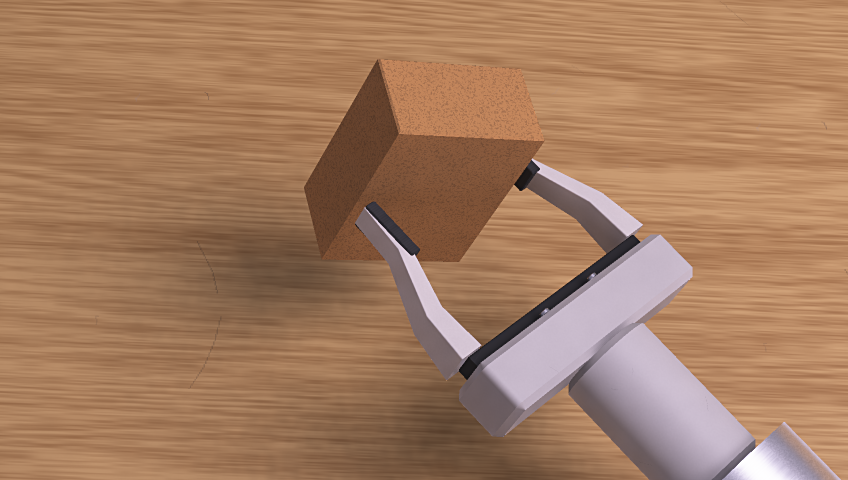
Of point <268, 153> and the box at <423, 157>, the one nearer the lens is the box at <423, 157>.
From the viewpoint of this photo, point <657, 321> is 96.6 cm away.
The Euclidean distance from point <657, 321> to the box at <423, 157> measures 19.5 cm.
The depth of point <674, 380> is 82.1 cm.
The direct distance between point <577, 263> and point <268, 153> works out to 16.5 cm.
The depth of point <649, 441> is 81.7 cm.
